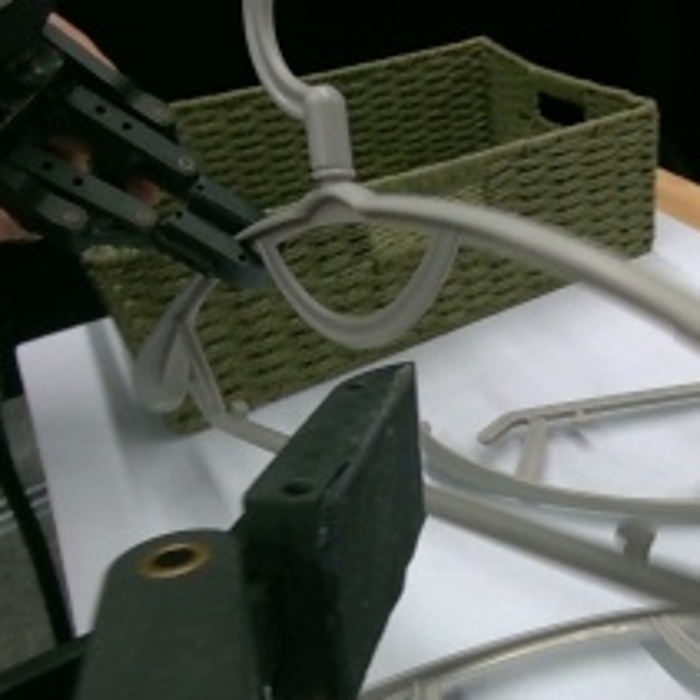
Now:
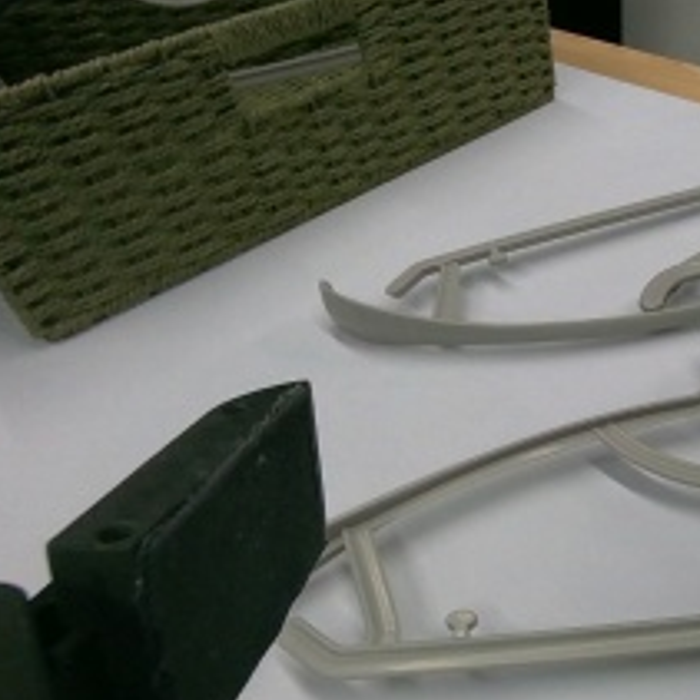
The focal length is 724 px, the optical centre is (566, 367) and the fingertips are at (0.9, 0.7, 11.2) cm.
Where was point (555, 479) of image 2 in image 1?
[608, 655]
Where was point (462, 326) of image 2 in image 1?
[541, 488]
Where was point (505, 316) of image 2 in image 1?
[581, 482]
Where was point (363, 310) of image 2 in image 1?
[455, 458]
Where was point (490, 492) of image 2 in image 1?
[548, 659]
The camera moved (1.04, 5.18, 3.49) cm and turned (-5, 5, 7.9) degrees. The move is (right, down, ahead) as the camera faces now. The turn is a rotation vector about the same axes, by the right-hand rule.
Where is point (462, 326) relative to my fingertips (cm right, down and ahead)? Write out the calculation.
Same point in image 1: (541, 488)
Lens distortion: small
With the camera's turn undone = (541, 488) rotated by (5, -5, -7.9) degrees = (491, 431)
Parallax in y = 431 − 326 = 105 px
Pixels from centre = 431 − 367 = 64 px
Depth = (focal length × move down − pixels from centre × move ahead) / parallax = (724 × 5.18 − 64 × 3.49) / 105 = (3750.32 − 223.36) / 105 = 3526.96 / 105 = 33.6 cm
Right of the camera = (x − centre x) × depth / focal length = (462 − 566) × 33.6 / 724 = -4.8 cm
Down from the camera = (y − centre y) × depth / focal length = (326 − 367) × 33.6 / 724 = -1.9 cm
Offset = (right, down, depth) − fingertips = (-4.8, -1.9, 33.6) − (0.9, 0.7, 11.2) = (-5.7, -2.6, 22.4) cm
Between the fingers? no
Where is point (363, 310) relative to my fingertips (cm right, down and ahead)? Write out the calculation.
Same point in image 1: (455, 458)
Lens distortion: small
With the camera's turn undone = (455, 458) rotated by (5, -5, -7.9) degrees = (400, 414)
Parallax in y = 414 − 310 = 104 px
Pixels from centre = 414 − 367 = 47 px
Depth = (focal length × move down − pixels from centre × move ahead) / parallax = (724 × 5.18 − 47 × 3.49) / 104 = (3750.32 − 164.03) / 104 = 3586.29 / 104 = 34.5 cm
Right of the camera = (x − centre x) × depth / focal length = (363 − 566) × 34.5 / 724 = -9.7 cm
Down from the camera = (y − centre y) × depth / focal length = (310 − 367) × 34.5 / 724 = -2.7 cm
Offset = (right, down, depth) − fingertips = (-9.7, -2.7, 34.5) − (0.9, 0.7, 11.2) = (-10.6, -3.4, 23.3) cm
Between the fingers? no
